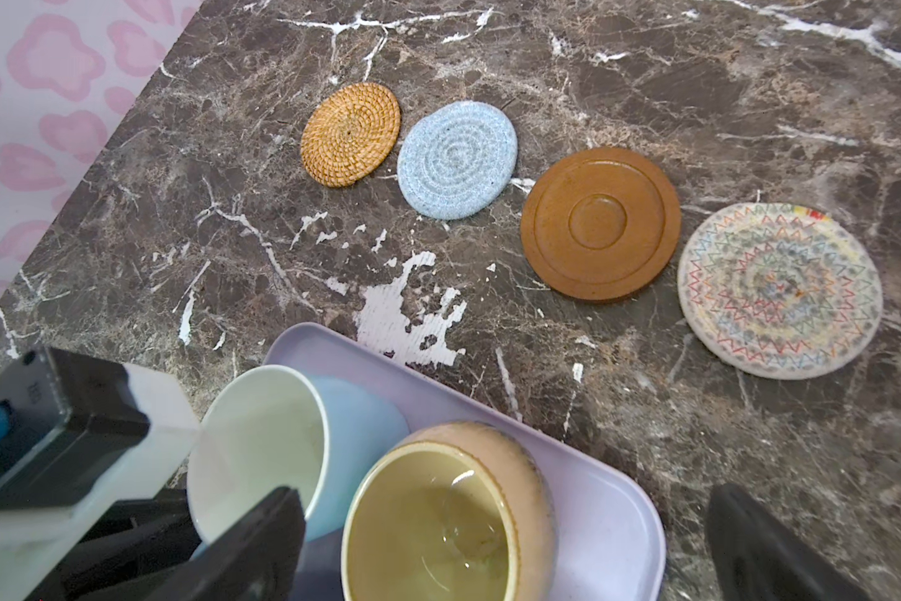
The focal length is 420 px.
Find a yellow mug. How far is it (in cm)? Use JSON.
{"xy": [450, 526], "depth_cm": 24.2}
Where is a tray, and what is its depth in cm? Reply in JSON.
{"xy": [602, 596], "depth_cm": 23.1}
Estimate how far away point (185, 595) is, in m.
0.06
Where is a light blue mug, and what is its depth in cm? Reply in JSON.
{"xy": [296, 431], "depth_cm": 25.2}
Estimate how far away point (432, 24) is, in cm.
41.8
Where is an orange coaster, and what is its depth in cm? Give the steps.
Location: (602, 203)
Opposite edges: (521, 224), (680, 224)
Apparent size = 680 - 521 = 159 px
Physical size ≈ 10.8 cm
Distance = focal length × physical size / apparent size = 420 × 10.8 / 159 = 28.5 cm
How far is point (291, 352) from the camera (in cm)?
34.0
